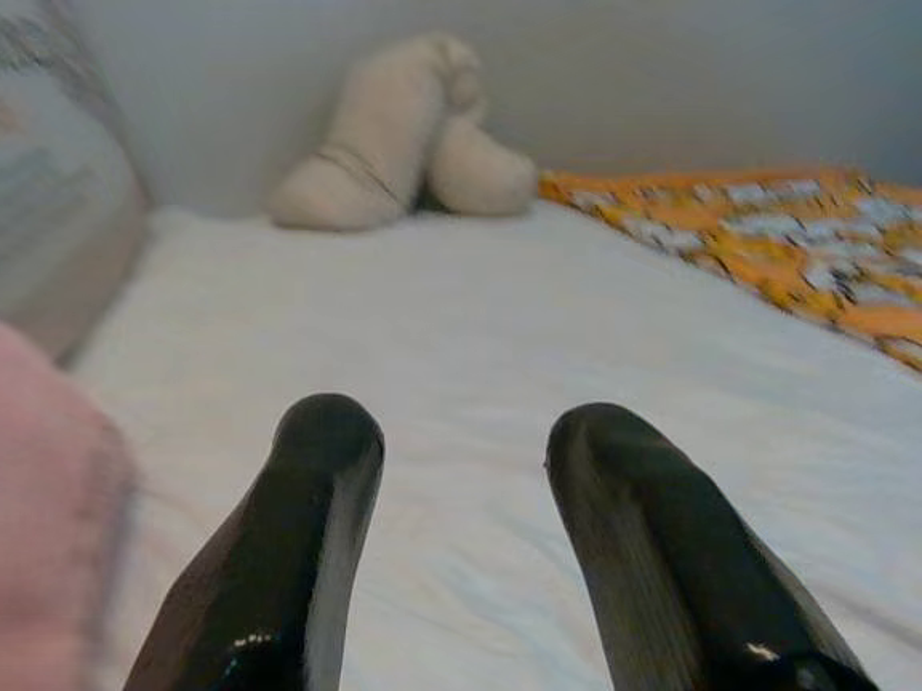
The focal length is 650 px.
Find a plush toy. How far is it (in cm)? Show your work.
Position in the image: (362, 179)
Edge pixels: (388, 50), (404, 214)
Span in pixels = √((404 - 388)² + (214 - 50)²) = 165 px
Physical span ≈ 26.5 cm
Depth = focal length × physical span / span in pixels = 650 × 26.5 / 165 = 104.4 cm
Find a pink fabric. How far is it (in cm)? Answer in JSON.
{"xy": [13, 472], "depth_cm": 27.6}
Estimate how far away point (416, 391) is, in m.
0.56
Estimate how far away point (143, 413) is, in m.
0.51
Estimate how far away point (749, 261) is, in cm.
89.6
